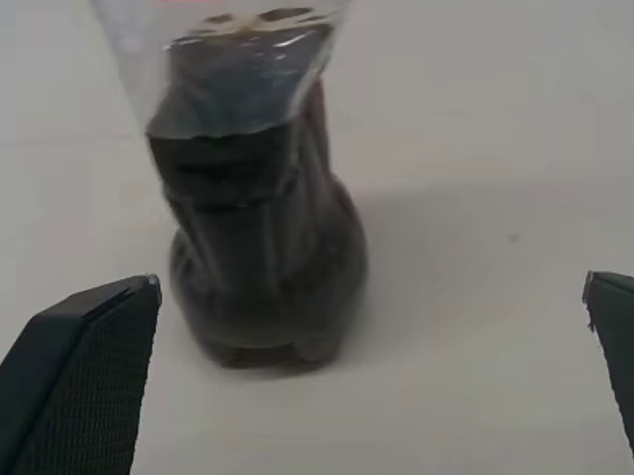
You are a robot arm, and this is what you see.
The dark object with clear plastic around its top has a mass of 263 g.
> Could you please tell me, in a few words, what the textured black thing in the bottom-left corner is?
A gripper finger
> Depth of the surface at 331,204 from the viewer? No need to be exact.
0.18 m
> From the camera, how far is the point at 262,215? No need to be exact.
0.15 m
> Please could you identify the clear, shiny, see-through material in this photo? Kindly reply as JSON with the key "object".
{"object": "clear plastic wrapping"}
> What is the Euclidean distance between the point at 262,215 and the surface at 257,98? No need to be exact.
0.03 m
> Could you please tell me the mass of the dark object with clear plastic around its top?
The dark object has a mass of 263 g.
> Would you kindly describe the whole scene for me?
A dark, rounded object with a narrower upper part sits on a plain, pale surface, with clear plastic around its top. Parts of two black gripper fingers show at the left and right edges. The picture is somewhat blurry, and there is little else in view.
